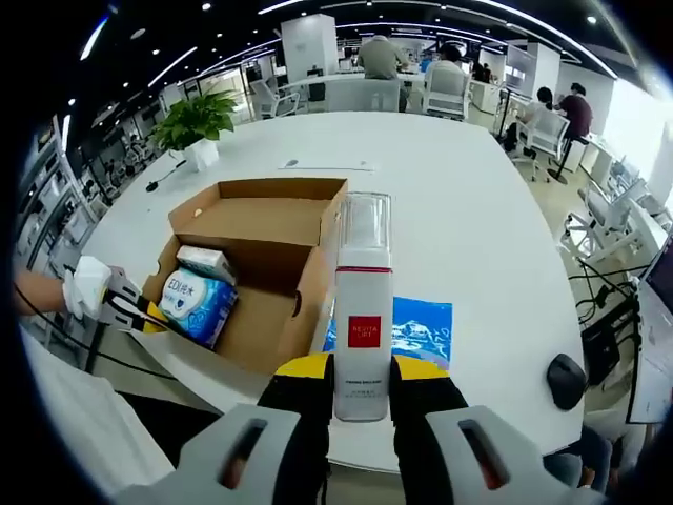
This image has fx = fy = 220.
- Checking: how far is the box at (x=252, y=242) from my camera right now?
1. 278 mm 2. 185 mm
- 1
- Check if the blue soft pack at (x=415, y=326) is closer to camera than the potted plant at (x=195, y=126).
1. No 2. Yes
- 2
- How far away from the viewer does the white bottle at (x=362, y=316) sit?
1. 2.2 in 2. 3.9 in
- 2
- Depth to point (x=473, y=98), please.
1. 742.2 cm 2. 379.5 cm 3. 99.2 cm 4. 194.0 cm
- 2
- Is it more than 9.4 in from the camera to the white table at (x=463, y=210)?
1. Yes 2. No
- 1
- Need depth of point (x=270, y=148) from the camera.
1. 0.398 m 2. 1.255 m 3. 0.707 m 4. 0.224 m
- 3
